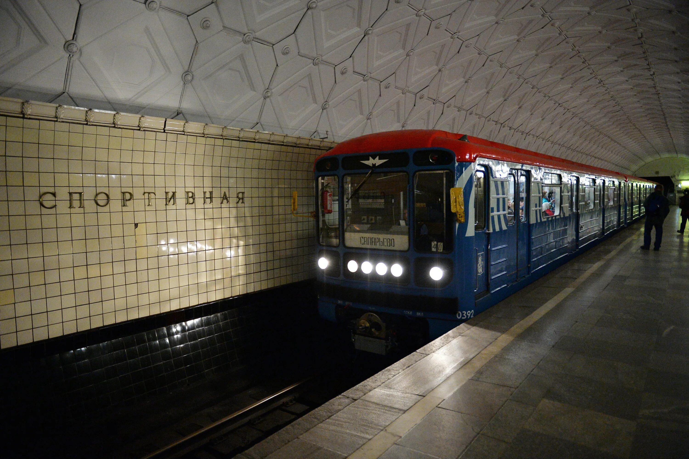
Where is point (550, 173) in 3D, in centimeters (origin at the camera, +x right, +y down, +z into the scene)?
(382, -104, 790)

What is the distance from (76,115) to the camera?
4.62 metres

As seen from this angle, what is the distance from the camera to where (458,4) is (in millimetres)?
8773

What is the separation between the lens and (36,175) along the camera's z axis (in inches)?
179

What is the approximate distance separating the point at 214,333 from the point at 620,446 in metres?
5.18

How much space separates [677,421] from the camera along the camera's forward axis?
304 centimetres

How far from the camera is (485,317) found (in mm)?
5633

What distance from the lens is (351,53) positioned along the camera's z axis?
8211mm

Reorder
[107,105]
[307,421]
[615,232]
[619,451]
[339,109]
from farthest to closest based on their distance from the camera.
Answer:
[615,232], [339,109], [107,105], [307,421], [619,451]

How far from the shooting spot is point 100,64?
4977 millimetres

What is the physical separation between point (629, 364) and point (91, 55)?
21.5ft

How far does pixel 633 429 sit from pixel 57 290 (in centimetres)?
552

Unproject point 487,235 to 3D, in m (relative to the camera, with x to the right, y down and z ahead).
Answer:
(1.81, 0.08, 5.41)

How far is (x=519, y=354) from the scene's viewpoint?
14.4ft

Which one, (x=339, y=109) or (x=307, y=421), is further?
(x=339, y=109)

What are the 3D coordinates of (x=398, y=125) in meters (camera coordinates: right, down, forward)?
(1.42, -2.72, 11.12)

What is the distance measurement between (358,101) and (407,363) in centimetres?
663

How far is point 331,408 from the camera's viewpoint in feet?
11.4

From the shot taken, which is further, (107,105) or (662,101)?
(662,101)

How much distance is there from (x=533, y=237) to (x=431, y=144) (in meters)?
3.27

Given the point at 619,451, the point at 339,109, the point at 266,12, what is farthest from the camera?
the point at 339,109

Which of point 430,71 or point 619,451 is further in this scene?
point 430,71

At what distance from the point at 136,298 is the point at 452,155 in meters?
4.31
